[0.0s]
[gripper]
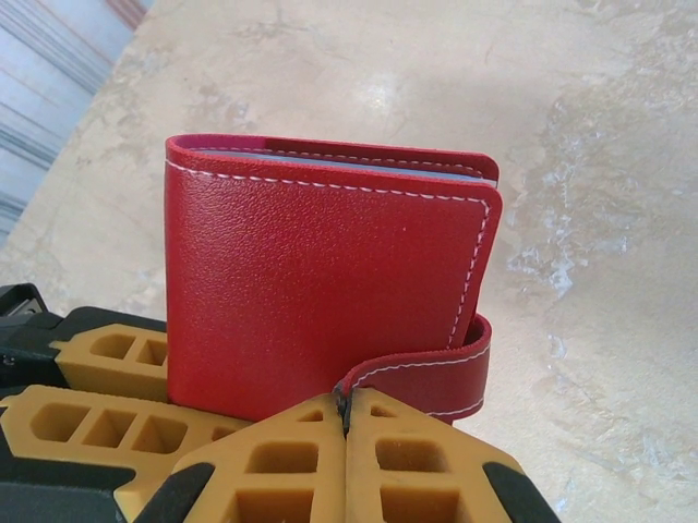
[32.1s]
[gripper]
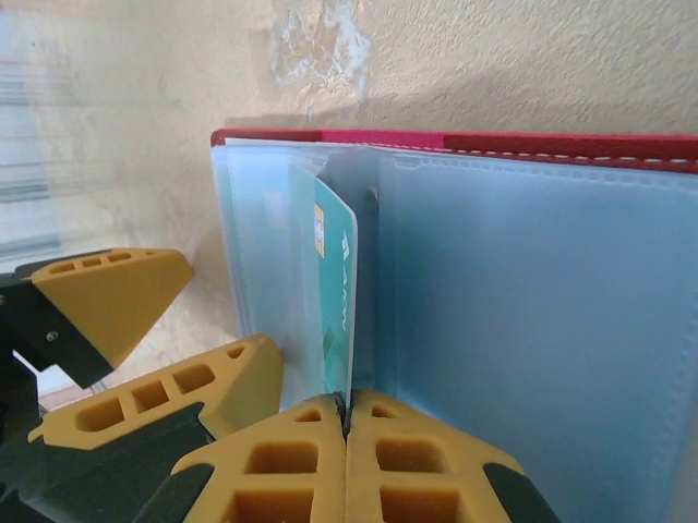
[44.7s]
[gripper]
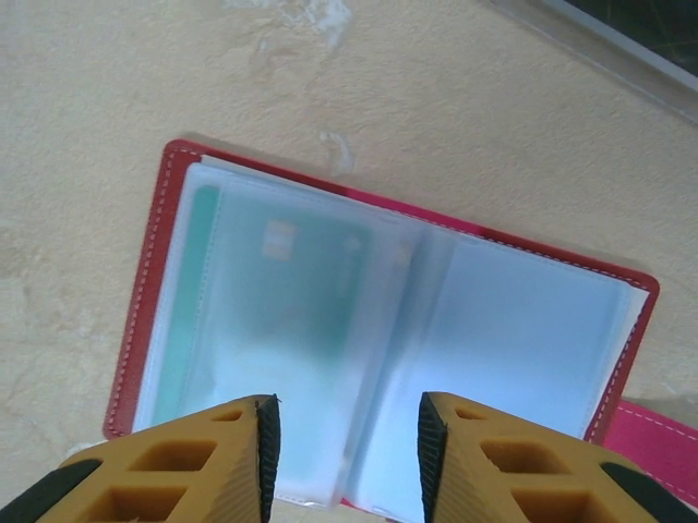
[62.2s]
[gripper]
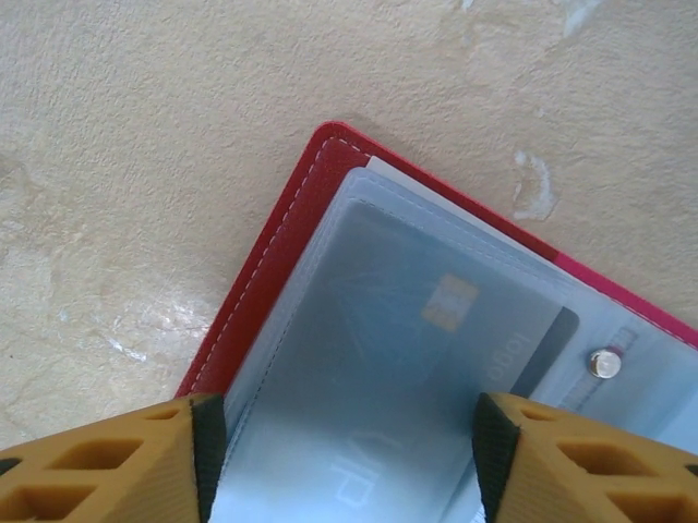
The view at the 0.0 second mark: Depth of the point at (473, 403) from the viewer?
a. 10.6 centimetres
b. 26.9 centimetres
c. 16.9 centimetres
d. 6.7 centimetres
a.

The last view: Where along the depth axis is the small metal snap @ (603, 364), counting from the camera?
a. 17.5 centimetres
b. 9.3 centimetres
b.

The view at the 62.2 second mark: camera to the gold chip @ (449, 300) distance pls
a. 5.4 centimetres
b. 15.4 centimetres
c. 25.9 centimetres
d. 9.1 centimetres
d.

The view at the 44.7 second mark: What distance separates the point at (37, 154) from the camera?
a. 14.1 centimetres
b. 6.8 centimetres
a.

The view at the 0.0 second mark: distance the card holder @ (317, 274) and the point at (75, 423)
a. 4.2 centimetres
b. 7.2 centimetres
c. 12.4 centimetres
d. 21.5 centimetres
b.

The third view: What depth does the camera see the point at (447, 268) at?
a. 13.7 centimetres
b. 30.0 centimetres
a.

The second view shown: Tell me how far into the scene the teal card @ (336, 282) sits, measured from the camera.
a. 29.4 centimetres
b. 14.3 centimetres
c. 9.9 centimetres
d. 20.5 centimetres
c.

